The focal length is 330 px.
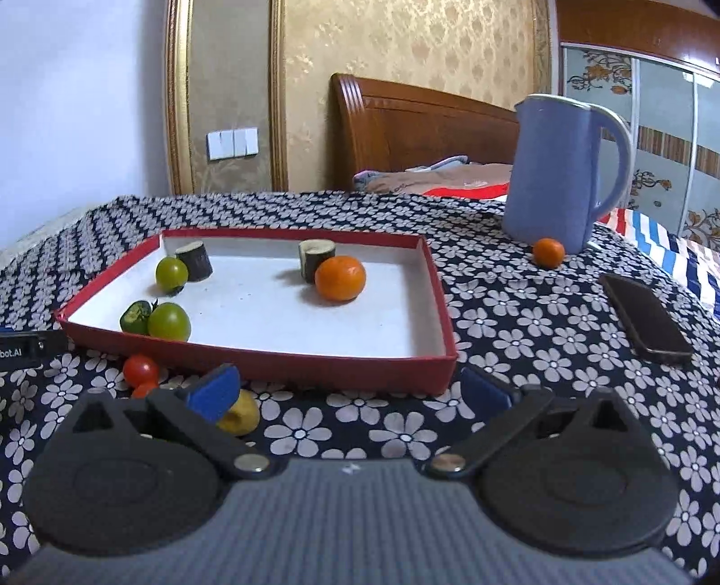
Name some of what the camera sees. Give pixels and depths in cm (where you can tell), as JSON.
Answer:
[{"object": "dark green fruit", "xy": [134, 316], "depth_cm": 22.5}, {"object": "yellow fruit", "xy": [240, 416], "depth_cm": 16.6}, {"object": "small orange", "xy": [548, 252], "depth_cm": 36.9}, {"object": "blue jug", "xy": [558, 179], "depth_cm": 39.8}, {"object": "dark phone", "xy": [646, 315]}, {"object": "wooden headboard", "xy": [418, 131], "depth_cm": 138.7}]

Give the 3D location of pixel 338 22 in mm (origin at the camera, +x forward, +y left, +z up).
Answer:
(1048, 50, 1062)

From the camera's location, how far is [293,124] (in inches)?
44.56

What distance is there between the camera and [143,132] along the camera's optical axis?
2.834ft

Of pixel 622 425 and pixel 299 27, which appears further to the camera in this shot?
pixel 299 27

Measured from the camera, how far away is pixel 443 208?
22.79 inches

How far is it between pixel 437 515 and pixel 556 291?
1.127ft

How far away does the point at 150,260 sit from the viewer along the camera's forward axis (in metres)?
0.349

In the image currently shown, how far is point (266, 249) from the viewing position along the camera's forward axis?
0.368m

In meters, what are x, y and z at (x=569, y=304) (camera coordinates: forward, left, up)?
(0.288, -0.222, -0.019)

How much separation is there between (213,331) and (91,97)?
3.411 feet

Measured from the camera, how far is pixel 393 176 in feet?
3.923

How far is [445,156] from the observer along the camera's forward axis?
5.001ft

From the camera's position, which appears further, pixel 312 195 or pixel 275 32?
pixel 275 32

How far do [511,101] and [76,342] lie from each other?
8.535 feet

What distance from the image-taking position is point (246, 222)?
0.513 meters

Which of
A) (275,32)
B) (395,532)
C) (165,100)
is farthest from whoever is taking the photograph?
(275,32)

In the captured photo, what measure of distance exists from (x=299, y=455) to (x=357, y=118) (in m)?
1.250
